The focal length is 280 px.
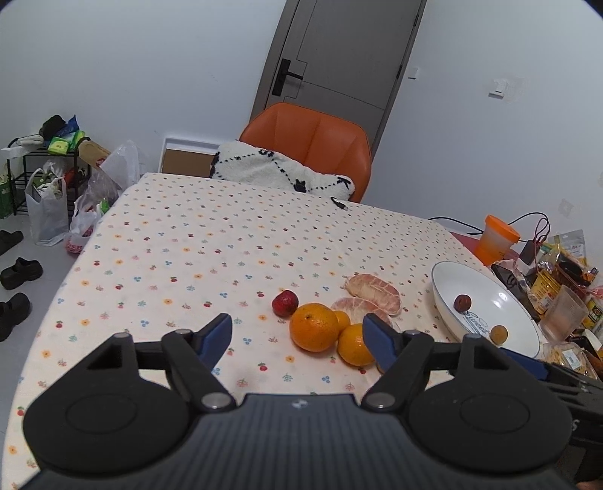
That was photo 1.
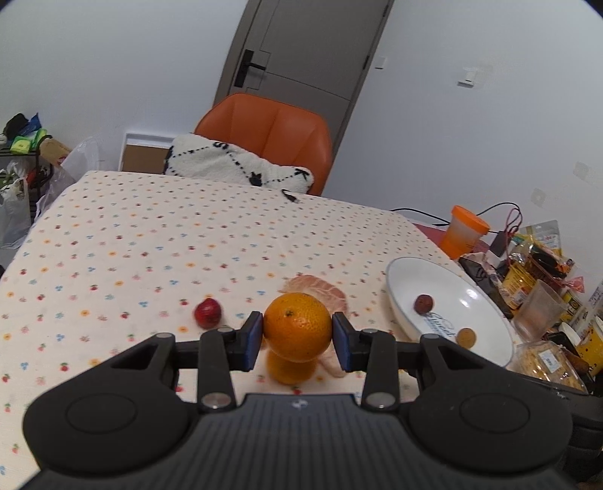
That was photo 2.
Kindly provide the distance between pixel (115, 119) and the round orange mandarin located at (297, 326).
Around 172.8 cm.

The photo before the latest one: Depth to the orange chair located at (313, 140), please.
About 98.1 cm from the camera.

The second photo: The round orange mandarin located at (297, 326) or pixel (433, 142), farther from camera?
That's pixel (433, 142).

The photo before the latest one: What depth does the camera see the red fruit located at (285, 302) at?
Roughly 25.6 cm from the viewpoint.

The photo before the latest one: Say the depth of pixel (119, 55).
About 107.5 cm from the camera.

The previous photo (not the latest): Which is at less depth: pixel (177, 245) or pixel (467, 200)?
The closer one is pixel (177, 245).

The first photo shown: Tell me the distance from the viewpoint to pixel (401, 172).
Approximately 157.8 cm.

